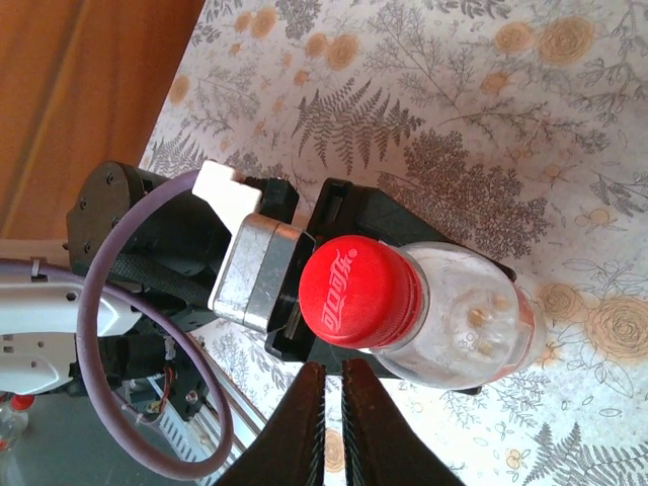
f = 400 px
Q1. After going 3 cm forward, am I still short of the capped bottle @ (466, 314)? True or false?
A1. True.

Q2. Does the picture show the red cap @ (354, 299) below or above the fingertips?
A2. Above.

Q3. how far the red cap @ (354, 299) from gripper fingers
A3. About 0.8 in.

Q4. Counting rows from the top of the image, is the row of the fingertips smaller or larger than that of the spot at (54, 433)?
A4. Smaller.

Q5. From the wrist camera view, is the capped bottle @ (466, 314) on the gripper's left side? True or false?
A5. False.

